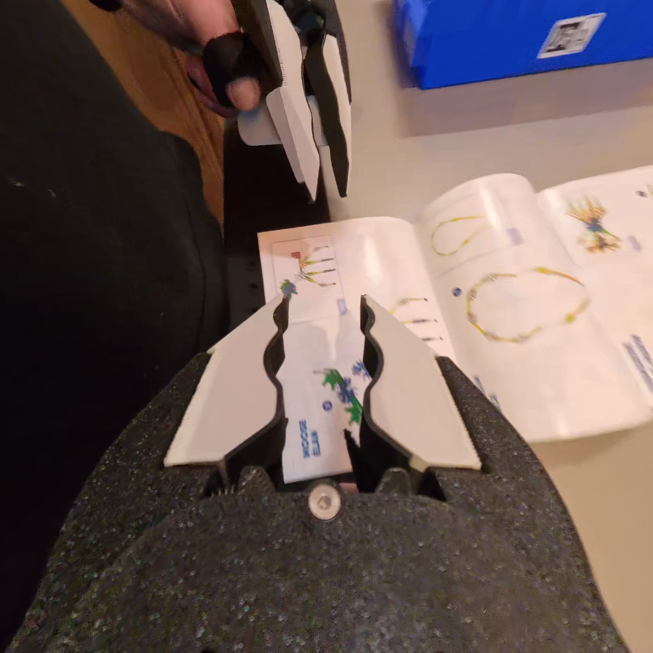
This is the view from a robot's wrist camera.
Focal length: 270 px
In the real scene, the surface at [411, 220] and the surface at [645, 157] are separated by 0.22 meters, point to point.
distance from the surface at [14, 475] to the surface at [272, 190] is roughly 0.25 meters
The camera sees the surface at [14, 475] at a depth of 0.10 meters.
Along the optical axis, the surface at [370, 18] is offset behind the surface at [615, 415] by 0.19 meters.
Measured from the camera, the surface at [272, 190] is 0.26 meters away.
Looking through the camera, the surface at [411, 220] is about 0.26 meters away.
